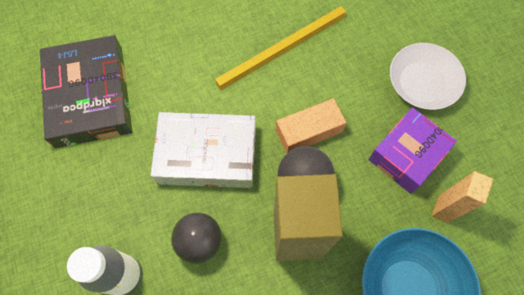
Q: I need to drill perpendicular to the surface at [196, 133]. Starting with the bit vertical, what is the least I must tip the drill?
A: 0 deg
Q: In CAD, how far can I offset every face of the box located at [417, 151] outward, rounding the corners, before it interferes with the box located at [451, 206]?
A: 1.1 inches
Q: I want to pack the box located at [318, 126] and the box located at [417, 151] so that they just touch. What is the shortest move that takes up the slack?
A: 1.8 inches
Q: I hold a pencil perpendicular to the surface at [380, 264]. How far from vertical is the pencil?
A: 42 deg
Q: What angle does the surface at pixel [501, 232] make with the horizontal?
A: 0 deg
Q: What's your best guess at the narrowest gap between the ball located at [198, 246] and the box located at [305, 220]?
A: 2.4 inches
